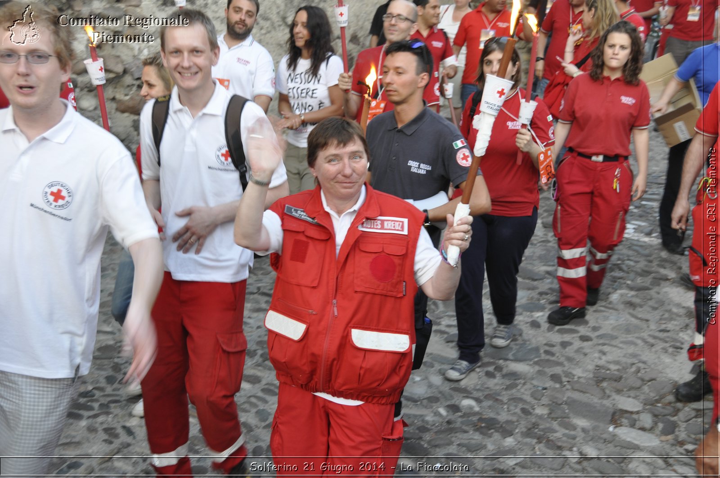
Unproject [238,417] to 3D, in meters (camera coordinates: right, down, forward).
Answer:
(-0.74, 1.10, 4.38)

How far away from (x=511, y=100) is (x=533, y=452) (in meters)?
2.39

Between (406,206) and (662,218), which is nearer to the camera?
(406,206)

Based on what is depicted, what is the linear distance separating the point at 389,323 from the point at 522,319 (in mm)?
3150

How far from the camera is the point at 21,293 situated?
9.11 ft

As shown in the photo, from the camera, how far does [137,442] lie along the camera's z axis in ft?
14.5

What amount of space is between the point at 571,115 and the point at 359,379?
3.65m

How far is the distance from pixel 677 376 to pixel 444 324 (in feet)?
5.99

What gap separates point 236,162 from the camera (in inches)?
142

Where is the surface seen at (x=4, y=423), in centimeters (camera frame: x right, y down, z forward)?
(-145, 76, 291)

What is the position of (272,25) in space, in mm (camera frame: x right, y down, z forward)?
(-1110, -2692, 9000)

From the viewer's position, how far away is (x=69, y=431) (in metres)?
4.52

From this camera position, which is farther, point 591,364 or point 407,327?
point 591,364

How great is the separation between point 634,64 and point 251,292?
3.77 meters

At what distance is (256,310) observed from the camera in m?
6.14

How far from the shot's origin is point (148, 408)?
12.3 ft

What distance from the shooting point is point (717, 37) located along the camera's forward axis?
19.2ft

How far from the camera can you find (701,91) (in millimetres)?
6172

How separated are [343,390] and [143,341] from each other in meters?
0.98

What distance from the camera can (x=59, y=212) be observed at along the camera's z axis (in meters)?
2.74

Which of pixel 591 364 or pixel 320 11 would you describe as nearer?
pixel 591 364

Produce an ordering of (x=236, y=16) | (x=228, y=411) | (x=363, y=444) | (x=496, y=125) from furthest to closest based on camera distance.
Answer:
1. (x=236, y=16)
2. (x=496, y=125)
3. (x=228, y=411)
4. (x=363, y=444)

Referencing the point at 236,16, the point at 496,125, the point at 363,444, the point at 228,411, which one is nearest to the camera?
the point at 363,444
